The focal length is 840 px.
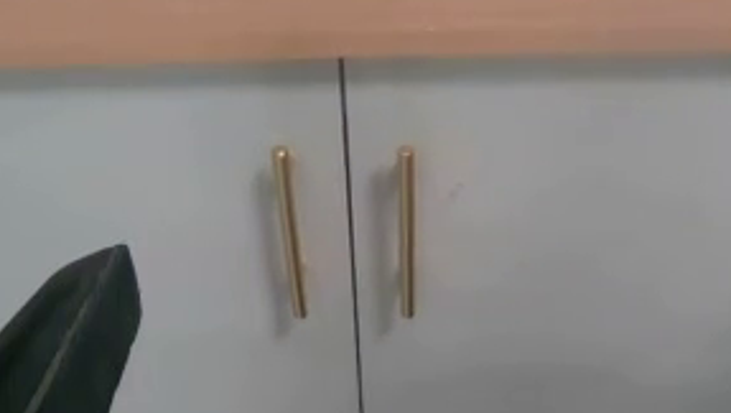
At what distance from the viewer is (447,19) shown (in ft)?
1.674

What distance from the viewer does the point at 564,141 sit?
0.558 m

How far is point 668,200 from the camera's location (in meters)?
0.590

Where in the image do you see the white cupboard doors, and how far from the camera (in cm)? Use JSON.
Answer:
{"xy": [342, 350], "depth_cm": 69.3}

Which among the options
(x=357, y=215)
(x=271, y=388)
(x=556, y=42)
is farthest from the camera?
(x=271, y=388)

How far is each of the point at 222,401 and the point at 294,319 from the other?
12.8cm

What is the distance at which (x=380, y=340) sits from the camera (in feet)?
2.242

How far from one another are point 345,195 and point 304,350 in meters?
0.172

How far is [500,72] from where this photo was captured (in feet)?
1.721

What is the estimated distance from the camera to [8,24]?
1.732ft

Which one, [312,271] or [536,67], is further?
[312,271]

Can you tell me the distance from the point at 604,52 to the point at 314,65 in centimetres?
17.6

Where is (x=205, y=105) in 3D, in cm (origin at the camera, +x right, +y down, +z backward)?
(-10.3, -6.3, -54.2)

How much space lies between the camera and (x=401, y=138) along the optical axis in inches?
21.94

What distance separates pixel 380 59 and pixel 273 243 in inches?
6.69

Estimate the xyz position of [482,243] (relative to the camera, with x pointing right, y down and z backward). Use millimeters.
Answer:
(87, 28, -616)

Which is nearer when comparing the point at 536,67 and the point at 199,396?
the point at 536,67

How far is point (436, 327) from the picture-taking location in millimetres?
675
